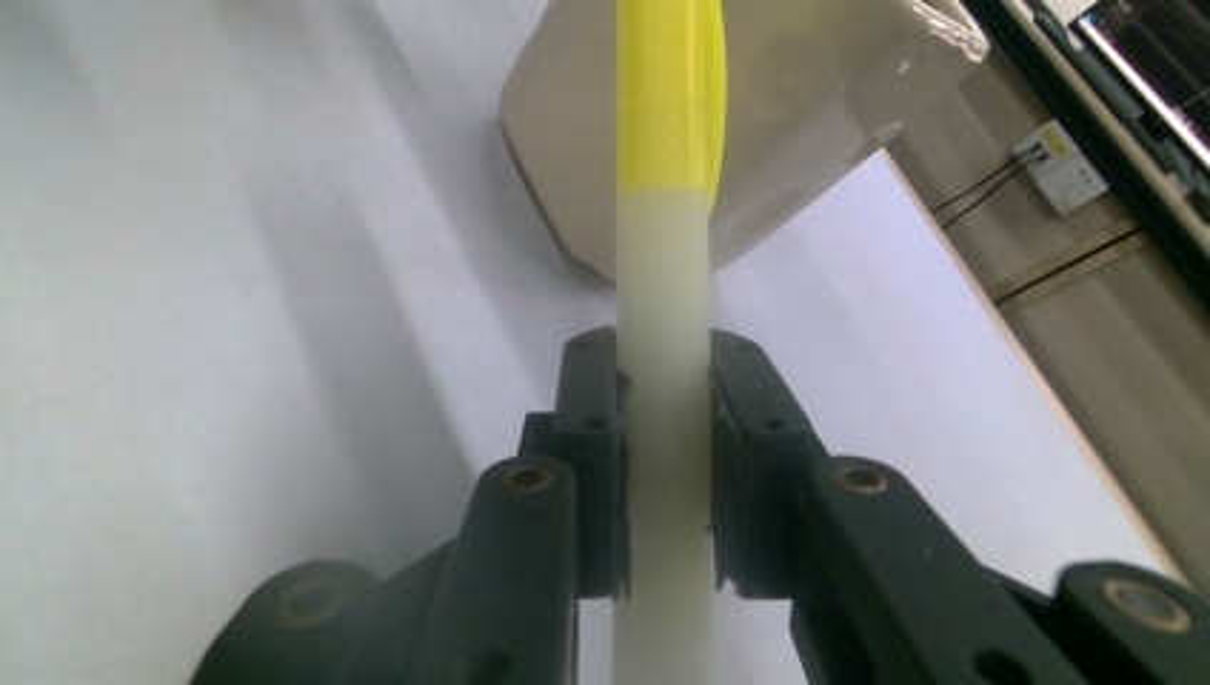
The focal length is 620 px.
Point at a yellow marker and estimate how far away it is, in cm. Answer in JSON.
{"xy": [669, 29], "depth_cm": 9.0}
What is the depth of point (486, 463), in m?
0.142
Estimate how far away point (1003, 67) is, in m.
1.286
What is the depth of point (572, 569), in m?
0.057
